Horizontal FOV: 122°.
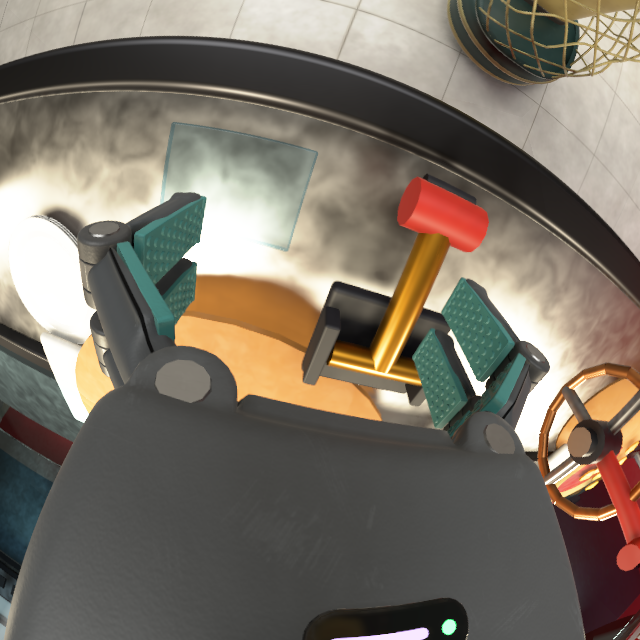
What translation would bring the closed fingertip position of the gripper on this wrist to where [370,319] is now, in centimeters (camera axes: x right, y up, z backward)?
(4.9, -1.4, -16.8)

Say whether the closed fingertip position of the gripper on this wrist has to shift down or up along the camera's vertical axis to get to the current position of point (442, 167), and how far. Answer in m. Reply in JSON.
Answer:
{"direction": "up", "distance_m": 0.154}

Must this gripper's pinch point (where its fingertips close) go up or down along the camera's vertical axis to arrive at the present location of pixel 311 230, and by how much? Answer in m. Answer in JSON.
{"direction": "up", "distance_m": 0.095}

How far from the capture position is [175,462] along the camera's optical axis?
2.7 cm

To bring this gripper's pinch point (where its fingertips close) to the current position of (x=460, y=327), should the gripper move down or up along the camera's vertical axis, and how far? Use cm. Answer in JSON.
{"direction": "down", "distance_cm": 1.8}

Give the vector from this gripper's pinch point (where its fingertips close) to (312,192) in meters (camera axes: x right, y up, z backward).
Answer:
(-0.011, 0.134, -0.199)

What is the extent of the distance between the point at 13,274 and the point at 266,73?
22.90 inches

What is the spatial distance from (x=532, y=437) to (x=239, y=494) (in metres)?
0.932

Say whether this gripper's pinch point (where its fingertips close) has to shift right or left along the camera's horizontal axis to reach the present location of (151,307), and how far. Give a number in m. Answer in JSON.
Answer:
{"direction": "left", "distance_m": 0.033}

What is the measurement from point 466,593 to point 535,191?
39.0 cm

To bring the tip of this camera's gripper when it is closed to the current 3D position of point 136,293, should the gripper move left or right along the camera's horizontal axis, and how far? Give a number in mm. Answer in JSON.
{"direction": "left", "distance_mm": 37}

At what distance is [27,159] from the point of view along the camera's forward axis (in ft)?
0.862

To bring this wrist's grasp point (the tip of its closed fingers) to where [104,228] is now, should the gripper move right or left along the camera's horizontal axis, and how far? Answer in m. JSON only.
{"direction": "left", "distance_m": 0.059}

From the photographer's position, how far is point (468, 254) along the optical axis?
0.365 meters

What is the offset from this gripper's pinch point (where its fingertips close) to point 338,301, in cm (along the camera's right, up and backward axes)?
(1.6, 0.3, -15.7)

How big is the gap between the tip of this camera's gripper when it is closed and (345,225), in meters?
0.246

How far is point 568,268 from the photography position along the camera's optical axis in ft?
1.190

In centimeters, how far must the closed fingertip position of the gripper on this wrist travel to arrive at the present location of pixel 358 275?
27.0

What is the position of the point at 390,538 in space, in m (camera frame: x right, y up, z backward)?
(0.008, -0.025, -0.027)

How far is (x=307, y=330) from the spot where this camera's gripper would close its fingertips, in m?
0.319
